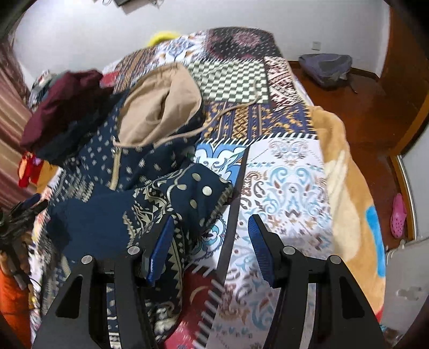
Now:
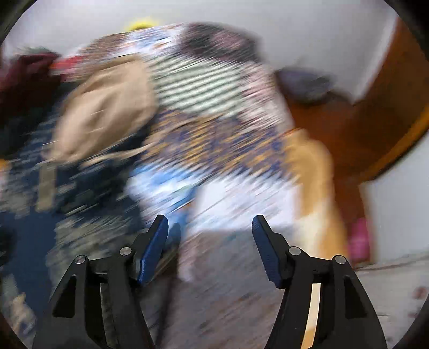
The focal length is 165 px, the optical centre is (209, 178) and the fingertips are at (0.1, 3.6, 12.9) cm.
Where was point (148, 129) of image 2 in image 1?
[201, 116]
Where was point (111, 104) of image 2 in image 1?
[167, 101]
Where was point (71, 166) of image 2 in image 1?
[144, 147]
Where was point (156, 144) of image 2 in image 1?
[209, 127]
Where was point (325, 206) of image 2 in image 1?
[342, 156]
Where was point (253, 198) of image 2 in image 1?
[290, 146]
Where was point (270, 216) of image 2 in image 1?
[304, 156]
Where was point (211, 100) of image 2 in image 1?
[244, 92]
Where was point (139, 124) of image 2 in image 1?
[194, 112]
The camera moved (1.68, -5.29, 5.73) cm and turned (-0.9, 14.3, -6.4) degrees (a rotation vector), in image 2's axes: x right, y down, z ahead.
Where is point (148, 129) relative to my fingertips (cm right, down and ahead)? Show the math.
In image 1: (201, 116)
Lens distortion: small
With the camera's turn undone = (201, 116) rotated by (0.9, -14.3, 6.4) degrees = (166, 108)
Shift in y = 108 - 129 = -21 px
Pixels from centre = 108 - 178 = -70 px
Depth = (focal length × move down - pixels from centre × move ahead) / shift = (165 × (-5.29) - (-70) × 5.73) / (-21) = (-872.85 - (-401.1)) / (-21) = -471.75 / (-21) = 22.5 cm
Right of the camera ≈ -9.0 cm
Down from the camera ≈ -7.2 cm
From the fingertips = (right, down, depth) - fingertips = (-9.0, -7.2, 22.5) - (0.1, 3.6, 12.9) = (-9.1, -10.8, 9.6) cm
Between the fingers? no
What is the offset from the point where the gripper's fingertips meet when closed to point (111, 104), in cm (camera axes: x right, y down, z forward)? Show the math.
In image 1: (167, 101)
Lens distortion: too large to triangulate
Depth by eye ≈ 19.8 cm
Right of the camera ≈ -14.7 cm
Down from the camera ≈ -11.2 cm
From the fingertips = (right, down, depth) - fingertips = (-14.7, -11.2, 19.8) - (0.1, 3.6, 12.9) = (-14.8, -14.8, 6.9) cm
Between the fingers? no
